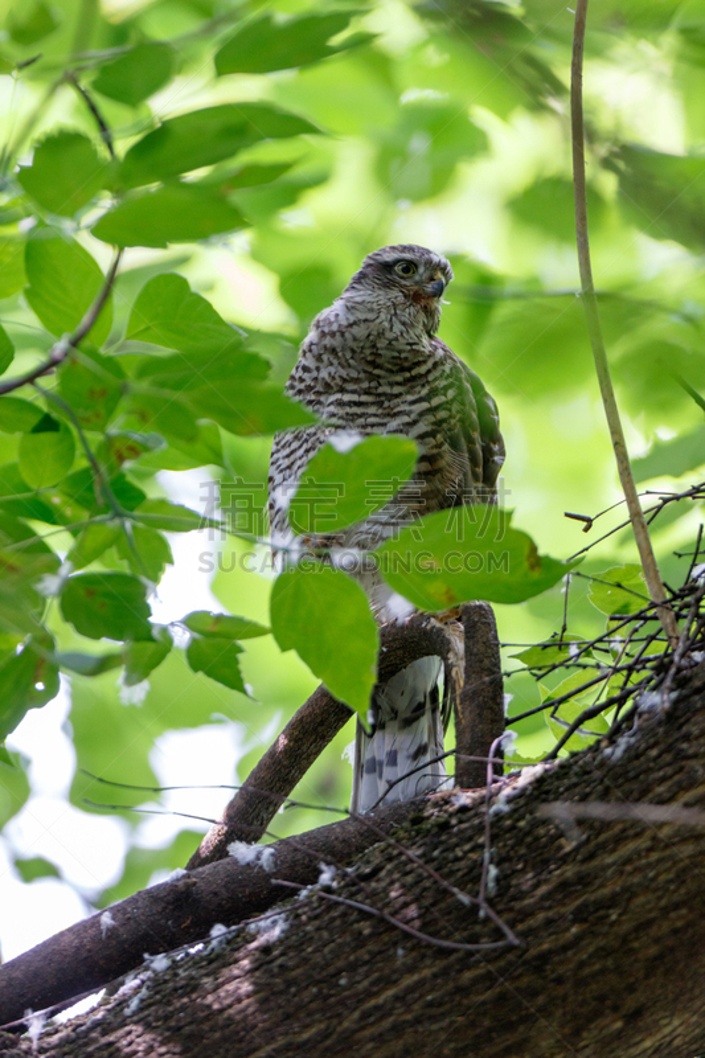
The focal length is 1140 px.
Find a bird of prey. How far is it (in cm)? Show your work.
Position in the image: (451, 468)
Edge pixels: (388, 246), (392, 798)
Size in the image = √((392 - 388)² + (798 - 246)²) = 552 px
Real size ≈ 39.2 cm
Distance from the camera = focal length × real size / size in the image = 1140 × 39.2 / 552 = 81.0 cm
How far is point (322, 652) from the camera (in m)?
0.336
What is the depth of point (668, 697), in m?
0.407
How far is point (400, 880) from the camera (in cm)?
41.7
